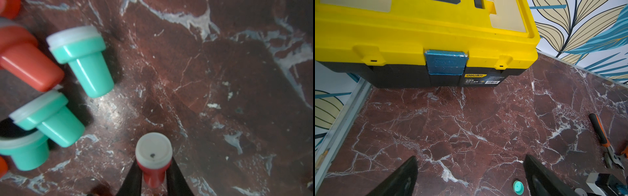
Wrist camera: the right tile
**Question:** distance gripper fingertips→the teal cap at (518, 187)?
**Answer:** About 27.6 centimeters.

